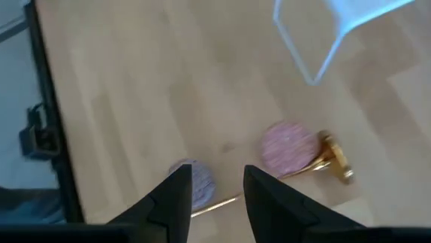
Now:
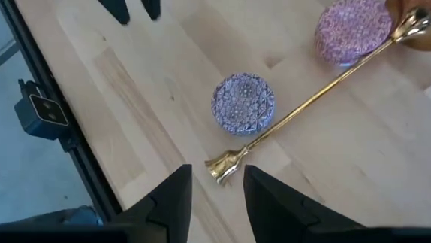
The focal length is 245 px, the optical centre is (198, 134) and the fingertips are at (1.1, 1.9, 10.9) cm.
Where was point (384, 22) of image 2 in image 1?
[308, 153]
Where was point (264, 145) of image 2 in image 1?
[204, 216]
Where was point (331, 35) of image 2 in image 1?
[268, 149]
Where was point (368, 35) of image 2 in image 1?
[293, 159]
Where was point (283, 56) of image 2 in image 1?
[236, 146]
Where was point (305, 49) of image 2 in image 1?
[254, 144]
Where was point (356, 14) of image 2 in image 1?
[290, 139]
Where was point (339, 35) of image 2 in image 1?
[273, 151]
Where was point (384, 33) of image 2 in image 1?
[305, 161]
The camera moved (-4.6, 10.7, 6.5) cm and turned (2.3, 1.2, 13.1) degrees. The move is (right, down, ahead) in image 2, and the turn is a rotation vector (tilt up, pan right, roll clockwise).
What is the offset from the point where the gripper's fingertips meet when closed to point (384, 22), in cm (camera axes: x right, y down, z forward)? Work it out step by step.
In image 1: (308, 153)
Lens distortion: small
Corrected for the turn = (308, 153) rotated by (-2.3, -1.2, -13.1) degrees = (305, 138)
Shift in y = 138 − 22 = 116 px
Pixels from centre = 138 − 134 = 4 px
Depth = (focal length × move down − pixels from centre × move ahead) ÷ shift = (245 × 10.7 − 4 × 6.5) ÷ 116 = (2621.5 − 26) ÷ 116 = 2595.5 ÷ 116 = 22.4 cm
Right of the camera ≈ 17.4 cm
Down from the camera ≈ -10.3 cm
From the fingertips = (right, down, depth) − fingertips = (17.4, -10.3, 22.4) − (1.1, 1.9, 10.9) = (16.3, -12.2, 11.5) cm
Is that point where the fingertips would close? no
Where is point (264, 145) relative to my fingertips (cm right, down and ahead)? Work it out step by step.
In image 1: (204, 216)
Lens distortion: small
Corrected for the turn = (204, 216) rotated by (-2.3, -1.2, -13.1) degrees = (219, 224)
Shift in y = 224 − 145 = 79 px
Pixels from centre = 224 − 134 = 90 px
Depth = (focal length × move down − pixels from centre × move ahead) ÷ shift = (245 × 10.7 − 90 × 6.5) ÷ 79 = (2621.5 − 585) ÷ 79 = 2036.5 ÷ 79 = 25.8 cm
Right of the camera = (x − centre x) × depth ÷ focal length = (264 − 198) × 25.8 ÷ 245 = 7.0 cm
Down from the camera = (y − centre y) × depth ÷ focal length = (145 − 134) × 25.8 ÷ 245 = 1.2 cm
From the fingertips = (right, down, depth) − fingertips = (7.0, 1.2, 25.8) − (1.1, 1.9, 10.9) = (5.9, -0.7, 14.9) cm
Is that point where the fingertips would close? no
